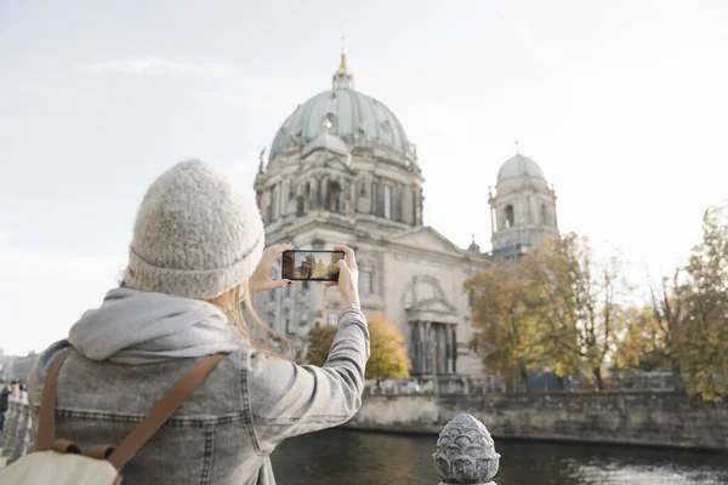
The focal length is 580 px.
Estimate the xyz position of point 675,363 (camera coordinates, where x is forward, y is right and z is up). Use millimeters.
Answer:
(24781, 13389, -5194)

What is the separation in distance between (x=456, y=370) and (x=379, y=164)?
21.7 m

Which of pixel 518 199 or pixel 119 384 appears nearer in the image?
pixel 119 384

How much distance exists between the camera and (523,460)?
19797 millimetres

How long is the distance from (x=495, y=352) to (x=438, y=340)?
11.8 m

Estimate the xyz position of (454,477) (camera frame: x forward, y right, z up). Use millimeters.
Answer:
(4965, 779, -2024)

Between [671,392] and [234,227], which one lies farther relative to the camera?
[671,392]

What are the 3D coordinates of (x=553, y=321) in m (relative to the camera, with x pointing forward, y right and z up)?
(29.78, 9.82, -4.11)

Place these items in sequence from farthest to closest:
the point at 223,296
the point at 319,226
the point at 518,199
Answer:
the point at 518,199 → the point at 319,226 → the point at 223,296

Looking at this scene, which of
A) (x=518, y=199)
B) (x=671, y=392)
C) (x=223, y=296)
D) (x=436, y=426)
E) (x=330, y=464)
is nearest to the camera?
(x=223, y=296)

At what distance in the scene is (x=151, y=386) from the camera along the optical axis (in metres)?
1.68

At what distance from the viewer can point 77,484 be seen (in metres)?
1.44

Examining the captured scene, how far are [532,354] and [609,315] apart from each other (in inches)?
188

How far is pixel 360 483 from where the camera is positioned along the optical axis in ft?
51.1

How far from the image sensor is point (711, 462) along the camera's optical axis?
18.5 meters

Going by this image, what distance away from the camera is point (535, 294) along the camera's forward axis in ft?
105

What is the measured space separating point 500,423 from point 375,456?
9.55 metres

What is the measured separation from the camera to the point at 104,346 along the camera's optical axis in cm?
167

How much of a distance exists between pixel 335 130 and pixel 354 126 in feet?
6.85

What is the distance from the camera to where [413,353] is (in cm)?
4797

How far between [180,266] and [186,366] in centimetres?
37

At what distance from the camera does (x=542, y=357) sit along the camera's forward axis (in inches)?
1200
